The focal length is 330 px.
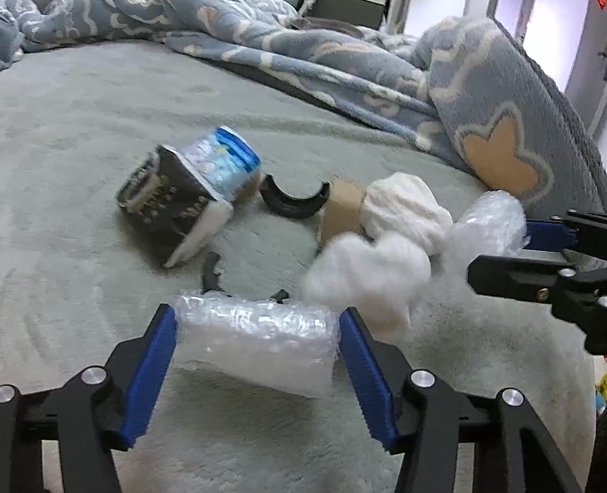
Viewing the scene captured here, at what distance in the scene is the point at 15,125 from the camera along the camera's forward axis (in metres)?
0.271

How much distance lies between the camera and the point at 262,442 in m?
0.128

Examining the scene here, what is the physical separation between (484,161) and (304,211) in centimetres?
24.0

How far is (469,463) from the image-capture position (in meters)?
0.128

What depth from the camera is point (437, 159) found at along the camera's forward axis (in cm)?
37.6

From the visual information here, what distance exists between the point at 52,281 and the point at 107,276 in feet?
0.125

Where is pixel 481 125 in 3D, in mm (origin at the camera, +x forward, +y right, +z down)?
(324, 209, -133)

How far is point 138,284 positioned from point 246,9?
64.3 cm

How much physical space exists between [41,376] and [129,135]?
25.1 centimetres

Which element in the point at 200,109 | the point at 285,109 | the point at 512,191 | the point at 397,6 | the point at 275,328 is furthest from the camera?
the point at 397,6

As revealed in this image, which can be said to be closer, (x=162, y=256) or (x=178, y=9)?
(x=162, y=256)

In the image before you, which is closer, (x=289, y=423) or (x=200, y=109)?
(x=289, y=423)

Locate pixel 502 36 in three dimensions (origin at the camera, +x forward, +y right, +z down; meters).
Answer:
(0.273, 0.241, -0.231)

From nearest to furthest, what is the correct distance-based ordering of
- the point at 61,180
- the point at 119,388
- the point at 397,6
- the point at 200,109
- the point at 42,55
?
the point at 119,388 → the point at 61,180 → the point at 200,109 → the point at 42,55 → the point at 397,6

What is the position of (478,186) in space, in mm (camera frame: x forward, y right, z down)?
(346, 208, -66)

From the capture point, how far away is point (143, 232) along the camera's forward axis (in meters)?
0.185

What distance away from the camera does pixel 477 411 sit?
71 millimetres

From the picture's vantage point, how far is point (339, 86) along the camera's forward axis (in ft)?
1.396

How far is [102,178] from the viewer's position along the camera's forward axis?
0.757 ft

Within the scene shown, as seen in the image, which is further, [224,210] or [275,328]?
[224,210]

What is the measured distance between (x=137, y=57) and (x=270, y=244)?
579 millimetres

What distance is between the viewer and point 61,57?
1.680ft

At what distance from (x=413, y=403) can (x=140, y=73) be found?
0.577 metres
